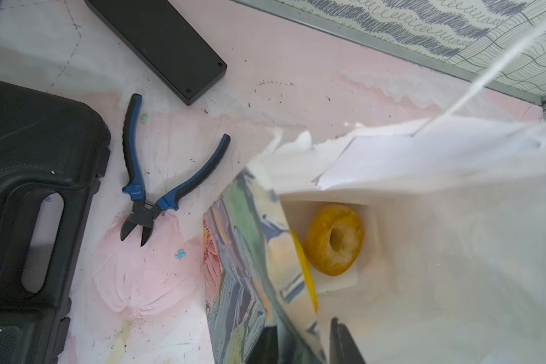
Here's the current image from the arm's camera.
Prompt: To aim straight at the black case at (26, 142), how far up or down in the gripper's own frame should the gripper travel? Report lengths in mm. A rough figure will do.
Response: Up 33 mm.

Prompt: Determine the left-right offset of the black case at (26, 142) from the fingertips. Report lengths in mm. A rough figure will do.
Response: Left 218 mm.

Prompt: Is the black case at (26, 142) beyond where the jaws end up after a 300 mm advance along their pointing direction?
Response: No.

